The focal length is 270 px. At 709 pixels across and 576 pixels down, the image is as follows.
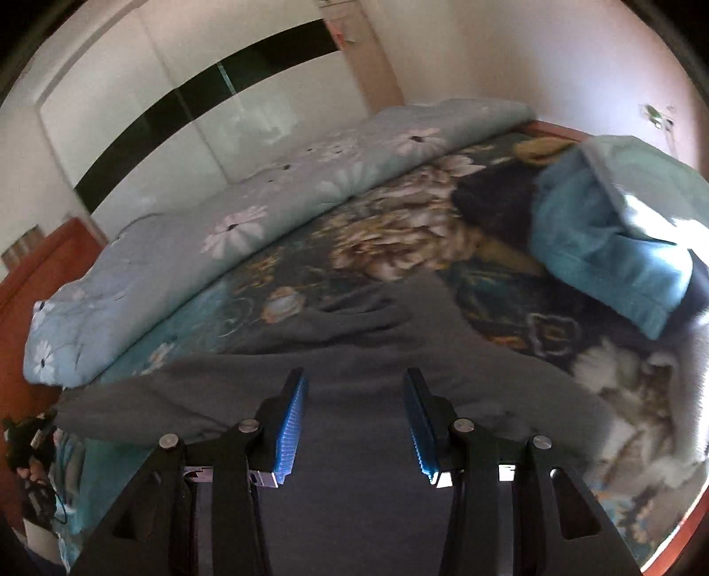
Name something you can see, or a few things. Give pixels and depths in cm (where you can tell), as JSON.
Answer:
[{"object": "bed", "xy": [421, 231], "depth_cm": 36.7}, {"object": "black band", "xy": [200, 107]}, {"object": "grey garment", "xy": [355, 363], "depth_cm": 24.8}, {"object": "pale daisy-print quilt", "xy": [231, 213]}]

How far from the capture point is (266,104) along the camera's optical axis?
1285mm

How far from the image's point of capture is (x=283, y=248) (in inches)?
19.97

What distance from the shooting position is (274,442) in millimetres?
73

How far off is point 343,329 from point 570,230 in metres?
0.225

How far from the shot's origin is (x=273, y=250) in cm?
52.0

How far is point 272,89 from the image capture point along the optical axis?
1236 millimetres

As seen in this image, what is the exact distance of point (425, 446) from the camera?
78mm

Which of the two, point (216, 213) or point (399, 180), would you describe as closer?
point (399, 180)

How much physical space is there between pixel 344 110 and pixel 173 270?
4.977 feet

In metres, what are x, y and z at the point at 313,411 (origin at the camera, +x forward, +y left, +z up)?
(0.232, 0.036, -0.097)

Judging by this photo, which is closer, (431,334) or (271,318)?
(431,334)

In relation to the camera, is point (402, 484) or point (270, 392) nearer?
point (402, 484)

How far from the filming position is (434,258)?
313 mm

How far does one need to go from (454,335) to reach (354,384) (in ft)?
0.330

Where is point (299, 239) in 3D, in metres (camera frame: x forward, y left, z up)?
(0.504, 0.101, 0.123)

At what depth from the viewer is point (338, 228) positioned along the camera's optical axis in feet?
1.536

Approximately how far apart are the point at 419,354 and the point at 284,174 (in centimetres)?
77.7
